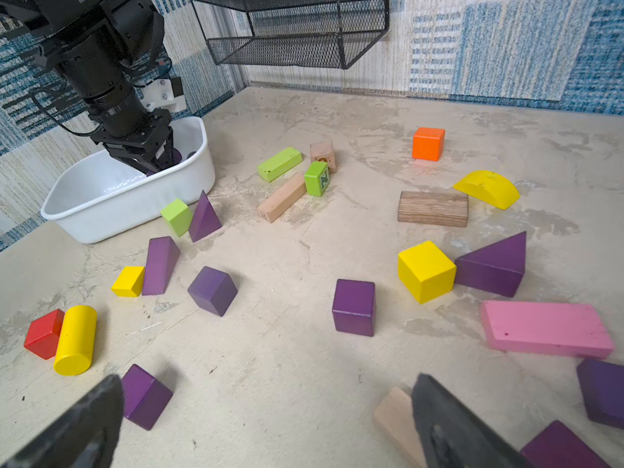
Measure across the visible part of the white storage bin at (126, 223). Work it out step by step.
Physical size ≈ 22.8 cm
Edges: (45, 218), (209, 151)
Size in the image = √((209 - 45)² + (218 - 151)²) = 177 px
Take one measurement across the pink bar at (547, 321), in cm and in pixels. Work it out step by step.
Physical size ≈ 3.2 cm
Edges: (546, 354), (549, 303)
Size in the image = √((549 - 546)² + (354 - 303)²) = 51 px
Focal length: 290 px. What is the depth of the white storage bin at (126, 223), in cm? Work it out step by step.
Depth = focal length × physical size / size in the image = 290 × 22.8 / 177 = 37.4 cm
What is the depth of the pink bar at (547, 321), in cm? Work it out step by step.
Depth = focal length × physical size / size in the image = 290 × 3.2 / 51 = 18.2 cm
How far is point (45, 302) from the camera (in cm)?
37.2
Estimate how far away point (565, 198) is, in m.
0.270
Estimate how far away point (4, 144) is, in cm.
51.7
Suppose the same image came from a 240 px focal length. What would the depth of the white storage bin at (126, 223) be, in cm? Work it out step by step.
Depth = focal length × physical size / size in the image = 240 × 22.8 / 177 = 30.9 cm
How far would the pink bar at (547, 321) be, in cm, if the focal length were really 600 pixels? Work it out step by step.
Depth = focal length × physical size / size in the image = 600 × 3.2 / 51 = 37.6 cm
